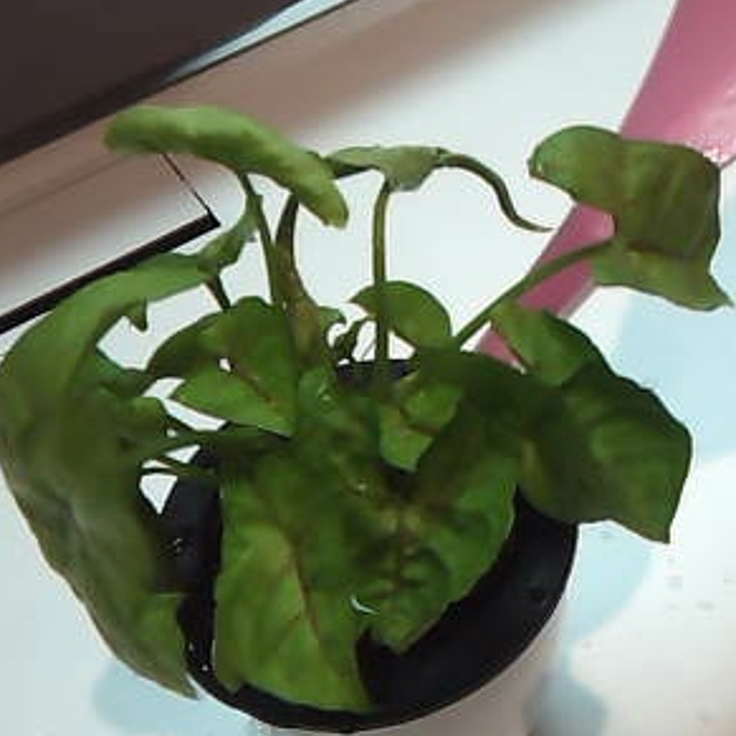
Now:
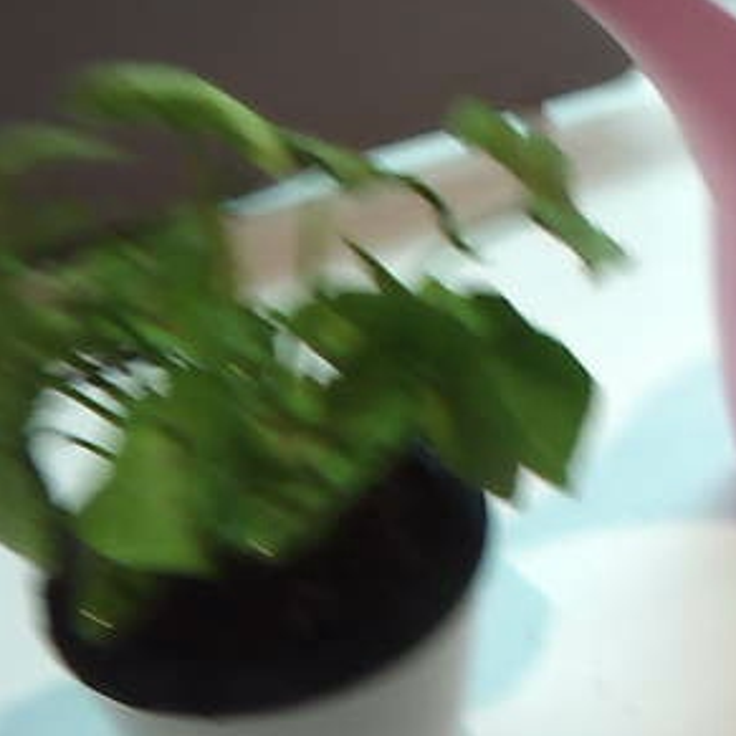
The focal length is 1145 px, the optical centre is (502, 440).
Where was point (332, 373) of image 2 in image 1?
[430, 442]
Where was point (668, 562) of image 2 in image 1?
[733, 445]
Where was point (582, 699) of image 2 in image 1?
[661, 597]
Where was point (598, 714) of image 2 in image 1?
[677, 612]
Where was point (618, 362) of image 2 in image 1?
hidden
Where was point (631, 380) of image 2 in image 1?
hidden
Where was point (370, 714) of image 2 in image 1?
[484, 702]
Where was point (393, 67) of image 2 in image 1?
out of view
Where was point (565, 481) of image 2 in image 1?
[662, 526]
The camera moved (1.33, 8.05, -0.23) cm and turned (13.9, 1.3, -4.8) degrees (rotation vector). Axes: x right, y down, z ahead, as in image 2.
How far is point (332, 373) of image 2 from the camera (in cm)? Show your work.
Match in image 1: (430, 442)
Lens distortion: small
With the camera's turn undone = (430, 442) rotated by (-13.9, -1.3, 4.8) degrees = (389, 718)
Disparity in y = 718 − 373 = 345 px
Pixels from centre = 718 − 440 = 278 px
Depth = (focal length × move down − pixels from centre × move ahead) / disparity = (1145 × 8.05 − 278 × (-0.23)) / 345 = (9217.25 − (-63.94)) / 345 = 9281.19 / 345 = 26.9 cm
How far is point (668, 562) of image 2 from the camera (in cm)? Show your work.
Match in image 1: (733, 445)
Lens distortion: small
With the camera's turn undone = (733, 445) rotated by (-13.9, -1.3, 4.8) degrees = (700, 747)
Disparity in y = 747 − 562 = 185 px
Pixels from centre = 747 − 440 = 307 px
Depth = (focal length × move down − pixels from centre × move ahead) / disparity = (1145 × 8.05 − 307 × (-0.23)) / 185 = (9217.25 − (-70.61)) / 185 = 9287.86 / 185 = 50.2 cm
